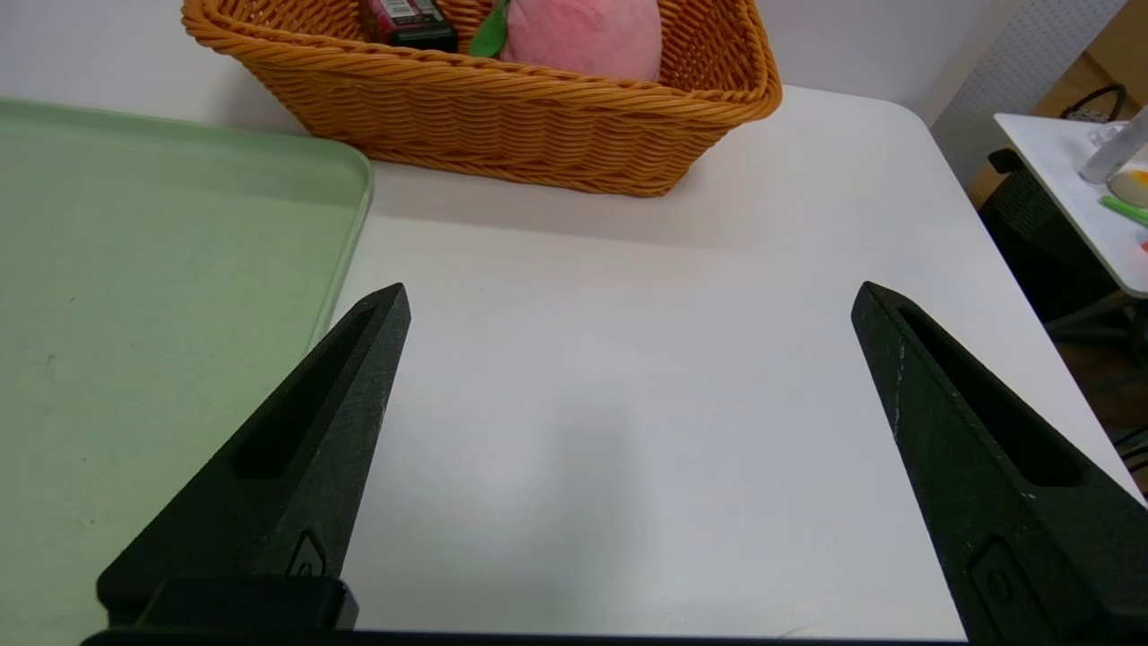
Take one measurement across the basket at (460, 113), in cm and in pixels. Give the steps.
Actual size: about 26.6 cm
Opposite edges: (276, 97), (780, 97)
Size in pixels = 780 - 276 = 504 px
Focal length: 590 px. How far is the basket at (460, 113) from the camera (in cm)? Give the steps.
Depth = focal length * actual size / size in pixels = 590 * 26.6 / 504 = 31.1 cm
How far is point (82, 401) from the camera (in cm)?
23.5
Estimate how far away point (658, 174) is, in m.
0.352
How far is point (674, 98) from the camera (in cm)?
28.5
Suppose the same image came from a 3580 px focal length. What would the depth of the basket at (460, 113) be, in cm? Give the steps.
Depth = focal length * actual size / size in pixels = 3580 * 26.6 / 504 = 188.9 cm
